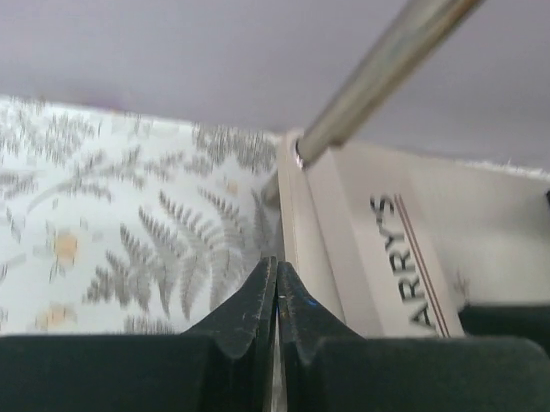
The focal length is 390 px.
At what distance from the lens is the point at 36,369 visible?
31mm

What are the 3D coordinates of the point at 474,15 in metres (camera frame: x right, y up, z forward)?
(0.145, 0.138, 0.286)

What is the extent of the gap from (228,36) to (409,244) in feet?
0.596

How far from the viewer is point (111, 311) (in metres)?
0.241

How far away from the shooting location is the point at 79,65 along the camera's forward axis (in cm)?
27.5

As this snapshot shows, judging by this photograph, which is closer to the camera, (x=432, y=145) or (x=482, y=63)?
(x=482, y=63)

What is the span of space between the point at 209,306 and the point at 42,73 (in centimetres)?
20.0

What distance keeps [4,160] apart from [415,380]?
0.974 ft

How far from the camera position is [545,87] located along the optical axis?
1.219ft

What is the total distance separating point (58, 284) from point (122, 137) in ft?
0.382

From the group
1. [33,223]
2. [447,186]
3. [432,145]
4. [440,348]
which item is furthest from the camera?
[432,145]

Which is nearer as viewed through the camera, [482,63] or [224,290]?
[224,290]

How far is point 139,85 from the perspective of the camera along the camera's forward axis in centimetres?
29.9

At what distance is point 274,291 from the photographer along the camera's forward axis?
0.359ft

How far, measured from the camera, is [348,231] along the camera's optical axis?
0.719 ft

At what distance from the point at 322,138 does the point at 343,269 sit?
3.21 inches

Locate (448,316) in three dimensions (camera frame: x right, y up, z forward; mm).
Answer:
(96, -61, 211)

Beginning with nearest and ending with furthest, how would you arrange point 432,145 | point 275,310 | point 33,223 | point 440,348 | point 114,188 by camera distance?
point 440,348, point 275,310, point 33,223, point 114,188, point 432,145

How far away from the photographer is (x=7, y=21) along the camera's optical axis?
0.792 ft

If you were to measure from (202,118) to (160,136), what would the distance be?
0.045 m

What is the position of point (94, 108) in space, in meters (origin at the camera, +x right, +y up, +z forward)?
(-0.138, 0.074, 0.303)

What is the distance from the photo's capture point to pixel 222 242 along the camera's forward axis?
0.290 m

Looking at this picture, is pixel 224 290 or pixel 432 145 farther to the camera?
pixel 432 145
